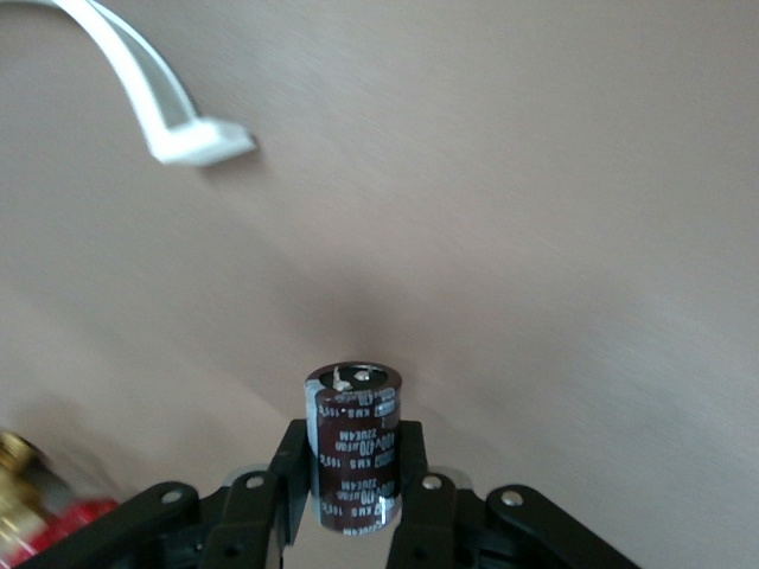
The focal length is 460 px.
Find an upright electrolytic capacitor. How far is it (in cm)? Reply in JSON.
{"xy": [355, 415], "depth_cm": 13.1}
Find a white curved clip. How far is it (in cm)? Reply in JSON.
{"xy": [155, 102], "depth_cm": 15.0}
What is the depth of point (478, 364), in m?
0.18
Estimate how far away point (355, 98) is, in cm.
16.8
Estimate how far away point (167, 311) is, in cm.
18.7
